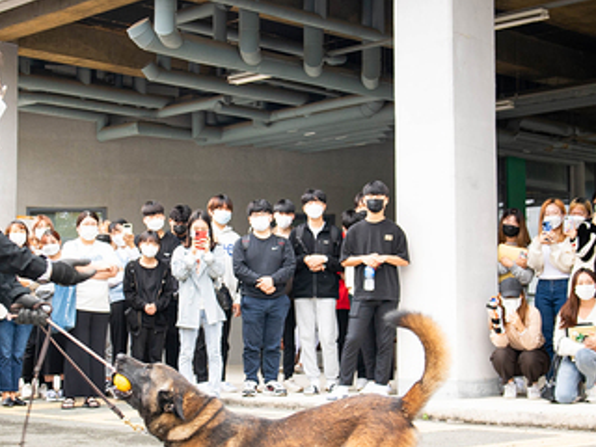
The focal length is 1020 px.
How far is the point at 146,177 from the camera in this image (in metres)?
24.8

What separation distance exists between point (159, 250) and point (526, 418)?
4.85 m

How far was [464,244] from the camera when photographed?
34.7 ft

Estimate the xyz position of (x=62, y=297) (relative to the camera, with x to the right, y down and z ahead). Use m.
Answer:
(-2.69, 0.84, 11.46)

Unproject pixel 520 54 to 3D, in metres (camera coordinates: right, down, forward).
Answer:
(4.33, -3.29, 20.34)

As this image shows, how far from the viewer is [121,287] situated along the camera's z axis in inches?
486

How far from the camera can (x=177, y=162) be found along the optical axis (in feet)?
83.6

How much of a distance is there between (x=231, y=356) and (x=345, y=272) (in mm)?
7313

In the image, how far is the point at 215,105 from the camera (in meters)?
21.1

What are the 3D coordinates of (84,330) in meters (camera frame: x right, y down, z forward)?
(-2.38, 1.19, 11.21)

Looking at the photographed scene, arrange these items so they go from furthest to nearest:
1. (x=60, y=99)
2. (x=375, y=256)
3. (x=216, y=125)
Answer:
(x=216, y=125) > (x=60, y=99) > (x=375, y=256)

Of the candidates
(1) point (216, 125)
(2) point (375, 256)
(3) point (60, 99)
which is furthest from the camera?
(1) point (216, 125)

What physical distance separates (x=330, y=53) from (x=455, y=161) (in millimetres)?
6994

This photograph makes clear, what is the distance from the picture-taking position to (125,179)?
24.5 metres

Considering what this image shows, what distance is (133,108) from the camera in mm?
22606

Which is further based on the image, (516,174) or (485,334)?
(516,174)

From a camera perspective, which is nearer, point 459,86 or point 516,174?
point 459,86

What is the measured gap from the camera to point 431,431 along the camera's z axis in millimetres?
8899

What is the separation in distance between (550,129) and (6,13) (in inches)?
570

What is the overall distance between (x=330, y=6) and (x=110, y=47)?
15.5 feet

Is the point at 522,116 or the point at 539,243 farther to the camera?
the point at 522,116

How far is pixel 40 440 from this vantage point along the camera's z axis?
816cm

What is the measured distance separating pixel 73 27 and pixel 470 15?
8.91m
